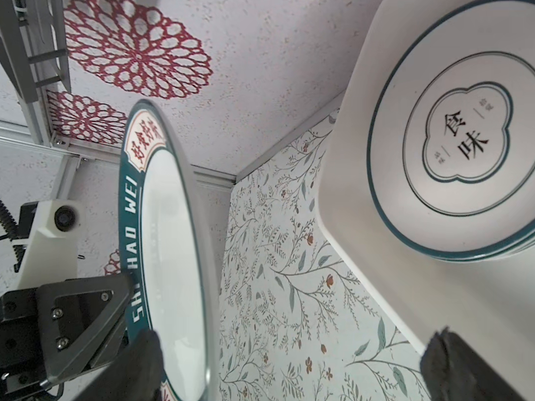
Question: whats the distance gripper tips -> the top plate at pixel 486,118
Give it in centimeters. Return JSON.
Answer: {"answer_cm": 21.2}

